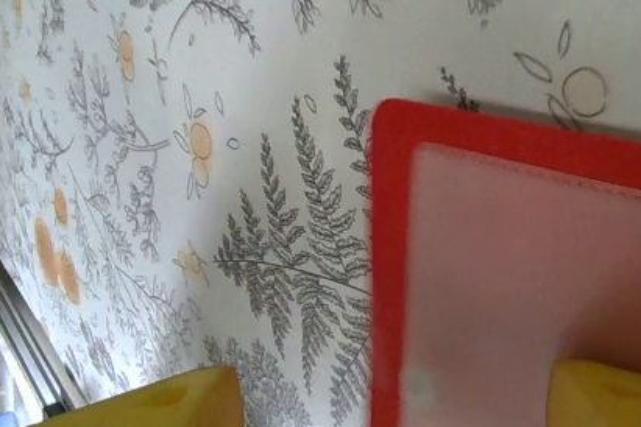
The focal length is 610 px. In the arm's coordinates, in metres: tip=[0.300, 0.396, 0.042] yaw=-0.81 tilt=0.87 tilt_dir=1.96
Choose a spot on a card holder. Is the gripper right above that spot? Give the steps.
Card holder: at (588, 256)
Where the gripper would land: (492, 345)
Offset right in the image ~ 0.018 m
Offset up in the image ~ 0.020 m
Image right, in the arm's axes = (cos(yaw), sin(yaw)) = (cos(-0.81), sin(-0.81)) = (0.689, -0.724)
Image up, in the arm's axes = (-sin(yaw), cos(yaw)) = (0.724, 0.689)
Move = offset right * image right + offset up * image up = 0.018 * (0.689, -0.724) + 0.020 * (0.724, 0.689) = (0.027, 0.001) m
Target = tip + move = (0.300, 0.396) + (0.027, 0.001) = (0.327, 0.397) m
Length of the move = sqrt(0.027**2 + 0.001**2) = 0.027 m
Lined up (within 0.02 m)? 0.027 >= 0.02, so no
